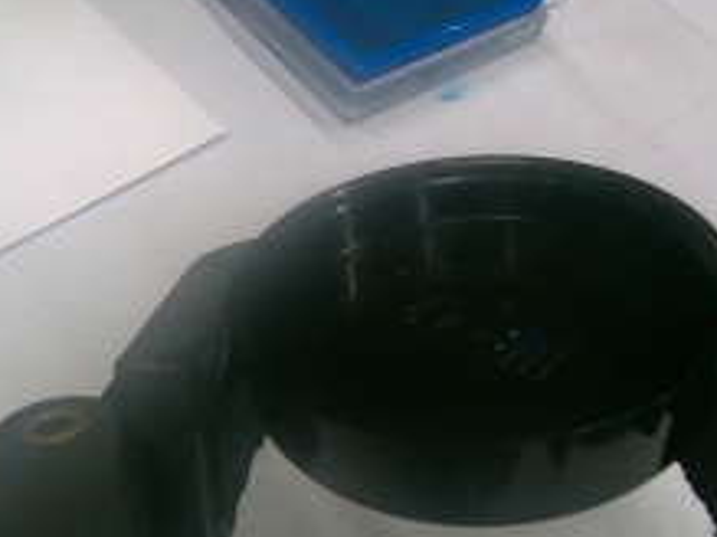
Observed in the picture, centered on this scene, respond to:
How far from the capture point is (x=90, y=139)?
0.178m

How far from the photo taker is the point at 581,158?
0.690 ft

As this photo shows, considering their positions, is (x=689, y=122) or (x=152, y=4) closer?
(x=152, y=4)

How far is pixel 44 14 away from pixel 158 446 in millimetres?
174

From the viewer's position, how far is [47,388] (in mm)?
142

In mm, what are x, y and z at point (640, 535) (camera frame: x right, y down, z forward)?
(60, 56, 146)

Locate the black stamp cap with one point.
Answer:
(492,325)

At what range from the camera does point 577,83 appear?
0.231m

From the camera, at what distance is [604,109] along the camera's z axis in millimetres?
227

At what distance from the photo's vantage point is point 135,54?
19.8 centimetres

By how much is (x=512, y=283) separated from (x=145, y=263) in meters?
0.098

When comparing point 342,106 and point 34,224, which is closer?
point 34,224

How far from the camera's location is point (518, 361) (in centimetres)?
8.2

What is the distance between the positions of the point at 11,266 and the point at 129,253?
0.078ft

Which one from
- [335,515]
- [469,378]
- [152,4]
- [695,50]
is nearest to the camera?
[469,378]

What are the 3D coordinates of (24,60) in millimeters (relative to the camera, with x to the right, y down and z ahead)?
(-86, -54, 189)

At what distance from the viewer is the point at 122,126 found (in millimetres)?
183

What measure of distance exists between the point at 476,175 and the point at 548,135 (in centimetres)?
13.4
